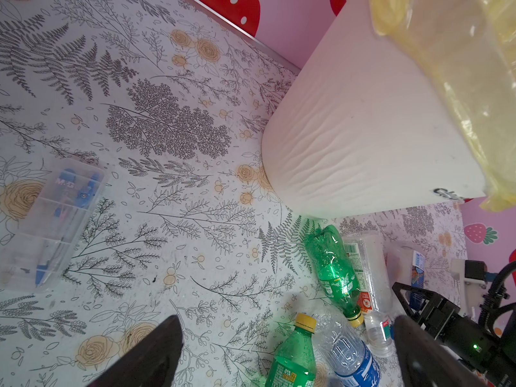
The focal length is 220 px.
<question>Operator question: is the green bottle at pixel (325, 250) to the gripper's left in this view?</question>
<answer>Nope</answer>
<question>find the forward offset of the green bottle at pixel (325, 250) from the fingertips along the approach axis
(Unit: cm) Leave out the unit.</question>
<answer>21.5</answer>
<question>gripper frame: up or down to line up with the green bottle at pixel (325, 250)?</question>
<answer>down</answer>
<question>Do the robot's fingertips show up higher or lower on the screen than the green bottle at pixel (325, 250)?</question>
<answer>Lower</answer>
